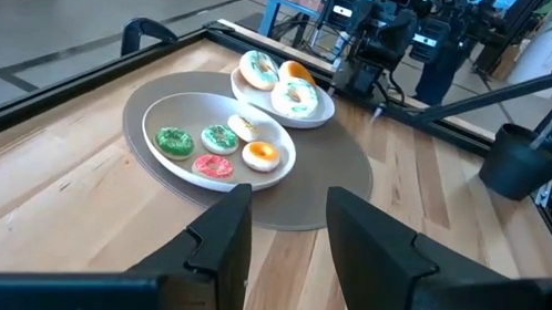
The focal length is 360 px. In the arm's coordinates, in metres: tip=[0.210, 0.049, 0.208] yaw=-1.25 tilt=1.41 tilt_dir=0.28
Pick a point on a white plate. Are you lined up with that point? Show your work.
White plate: pixel (188, 111)
Where the gripper would land if lowered straight down: below the picture
Error right in the picture ≈ -0.073 m
Error up in the picture ≈ 0.382 m
Picture right, in the arm's axes = (cos(yaw), sin(yaw)) = (cos(-1.25), sin(-1.25)) = (0.315, -0.949)
Picture up, in the arm's axes = (-sin(yaw), cos(yaw)) = (0.949, 0.315)
Move = error right × picture right + error up × picture up = -0.073 × (0.315, -0.949) + 0.382 × (0.949, 0.315) = (0.340, 0.190) m
Target = tip + move = (0.210, 0.049) + (0.340, 0.190) = (0.550, 0.239) m
Length of the move = √(0.340² + 0.190²) = 0.389 m
Lined up (within 0.02 m)? 0.389 ≥ 0.02, so no
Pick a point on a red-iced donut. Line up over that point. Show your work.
Red-iced donut: pixel (211, 165)
Where the gripper would land if lowered straight down: below the picture
Error right in the picture ≈ -0.025 m
Error up in the picture ≈ 0.264 m
Picture right, in the arm's axes = (cos(yaw), sin(yaw)) = (cos(-1.25), sin(-1.25)) = (0.315, -0.949)
Picture up, in the arm's axes = (-sin(yaw), cos(yaw)) = (0.949, 0.315)
Move = error right × picture right + error up × picture up = -0.025 × (0.315, -0.949) + 0.264 × (0.949, 0.315) = (0.243, 0.107) m
Target = tip + move = (0.210, 0.049) + (0.243, 0.107) = (0.453, 0.156) m
Length of the move = √(0.243² + 0.107²) = 0.266 m
Lined up before the move (within 0.02 m)? 0.266 ≥ 0.02, so no
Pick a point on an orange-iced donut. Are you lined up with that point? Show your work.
Orange-iced donut: pixel (259, 154)
Where the gripper would land if lowered straight down: below the picture
Error right in the picture ≈ 0.033 m
Error up in the picture ≈ 0.312 m
Picture right, in the arm's axes = (cos(yaw), sin(yaw)) = (cos(-1.25), sin(-1.25)) = (0.315, -0.949)
Picture up, in the arm's axes = (-sin(yaw), cos(yaw)) = (0.949, 0.315)
Move = error right × picture right + error up × picture up = 0.033 × (0.315, -0.949) + 0.312 × (0.949, 0.315) = (0.306, 0.067) m
Target = tip + move = (0.210, 0.049) + (0.306, 0.067) = (0.516, 0.116) m
Length of the move = √(0.306² + 0.067²) = 0.313 m
Lined up (within 0.02 m)? 0.313 ≥ 0.02, so no
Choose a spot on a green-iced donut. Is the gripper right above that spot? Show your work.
Green-iced donut: pixel (174, 140)
Where the gripper would land if lowered straight down: below the picture
Error right in the picture ≈ -0.075 m
Error up in the picture ≈ 0.292 m
Picture right, in the arm's axes = (cos(yaw), sin(yaw)) = (cos(-1.25), sin(-1.25)) = (0.315, -0.949)
Picture up, in the arm's axes = (-sin(yaw), cos(yaw)) = (0.949, 0.315)
Move = error right × picture right + error up × picture up = -0.075 × (0.315, -0.949) + 0.292 × (0.949, 0.315) = (0.253, 0.163) m
Target = tip + move = (0.210, 0.049) + (0.253, 0.163) = (0.463, 0.212) m
Length of the move = √(0.253² + 0.163²) = 0.301 m
Lined up (within 0.02 m)? 0.301 ≥ 0.02, so no
